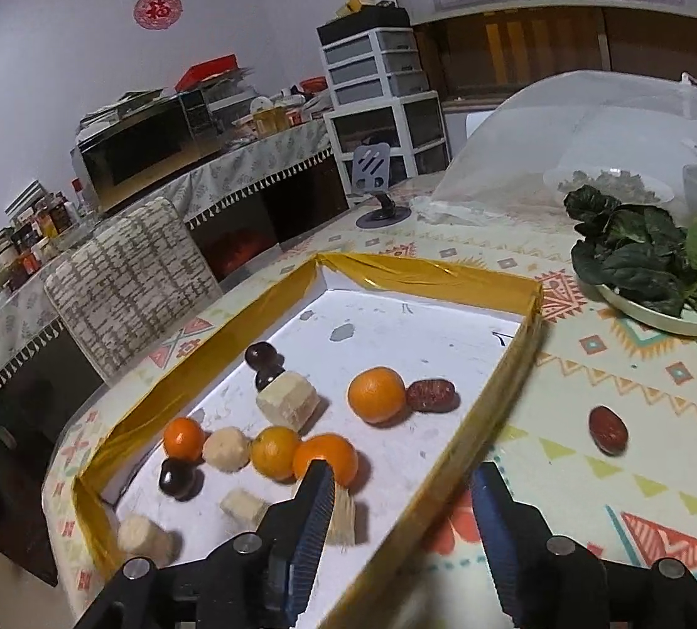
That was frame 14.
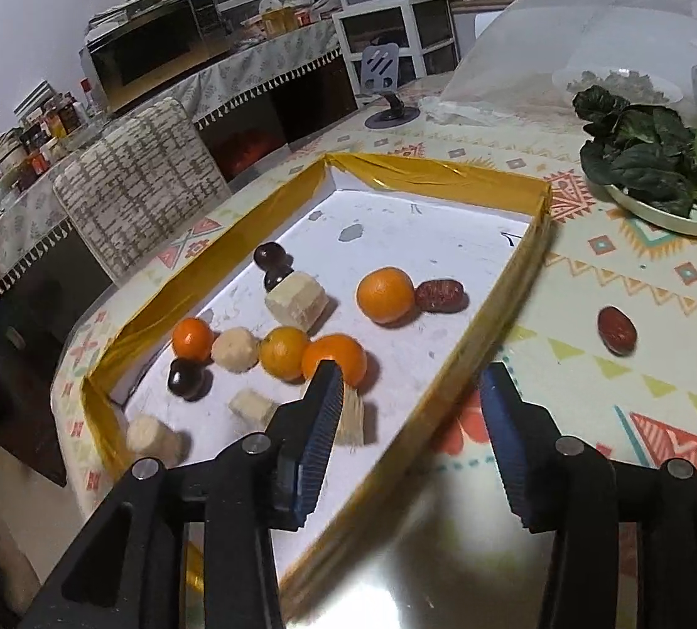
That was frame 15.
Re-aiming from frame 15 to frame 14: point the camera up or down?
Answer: Up
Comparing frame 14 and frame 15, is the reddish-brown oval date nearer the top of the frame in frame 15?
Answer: Yes
